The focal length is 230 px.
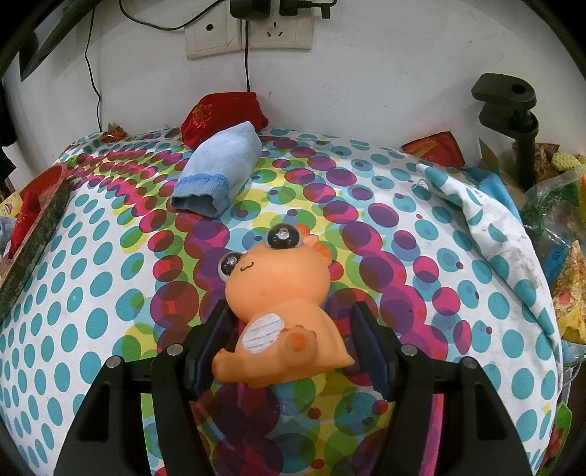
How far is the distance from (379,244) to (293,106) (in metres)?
0.211

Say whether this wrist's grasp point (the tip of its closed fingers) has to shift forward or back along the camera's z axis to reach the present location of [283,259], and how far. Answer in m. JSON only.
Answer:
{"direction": "back", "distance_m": 0.036}

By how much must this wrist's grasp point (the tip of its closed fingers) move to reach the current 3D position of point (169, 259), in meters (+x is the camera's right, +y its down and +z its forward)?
(-0.089, -0.029, 0.016)

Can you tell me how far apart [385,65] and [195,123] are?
9.11 inches

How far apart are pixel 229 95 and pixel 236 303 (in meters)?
0.248

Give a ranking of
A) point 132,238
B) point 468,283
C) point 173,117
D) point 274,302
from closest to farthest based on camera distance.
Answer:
point 274,302 → point 468,283 → point 132,238 → point 173,117

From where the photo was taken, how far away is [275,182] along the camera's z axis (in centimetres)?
19.9

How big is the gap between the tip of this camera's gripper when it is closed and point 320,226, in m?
0.067

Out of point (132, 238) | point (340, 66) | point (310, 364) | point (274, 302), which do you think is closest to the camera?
point (310, 364)

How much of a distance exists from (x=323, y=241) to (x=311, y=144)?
0.494ft

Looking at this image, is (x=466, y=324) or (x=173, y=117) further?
(x=173, y=117)

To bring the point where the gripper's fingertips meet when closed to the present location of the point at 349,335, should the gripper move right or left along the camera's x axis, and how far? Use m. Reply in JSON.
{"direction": "right", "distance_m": 0.031}

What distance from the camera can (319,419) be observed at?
0.286 ft

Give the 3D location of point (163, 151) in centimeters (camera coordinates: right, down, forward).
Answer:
(-17.6, -13.3, 25.2)

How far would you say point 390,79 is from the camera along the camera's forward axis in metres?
0.190

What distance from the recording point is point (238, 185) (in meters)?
0.172

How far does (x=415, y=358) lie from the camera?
2.59 inches

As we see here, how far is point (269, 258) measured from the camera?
94mm

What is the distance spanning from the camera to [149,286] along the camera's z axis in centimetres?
13.0

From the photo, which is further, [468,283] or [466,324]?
[468,283]

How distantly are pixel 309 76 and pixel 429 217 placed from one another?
0.210m

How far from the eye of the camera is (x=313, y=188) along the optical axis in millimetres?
194

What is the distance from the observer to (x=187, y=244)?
0.154 m

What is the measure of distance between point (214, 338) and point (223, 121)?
238mm

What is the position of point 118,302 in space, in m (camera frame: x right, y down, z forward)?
(-0.123, 0.038, 0.121)

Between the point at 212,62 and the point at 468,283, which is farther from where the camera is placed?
the point at 212,62

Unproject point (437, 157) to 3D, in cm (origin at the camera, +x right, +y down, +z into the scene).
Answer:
(19.0, -11.9, 23.3)
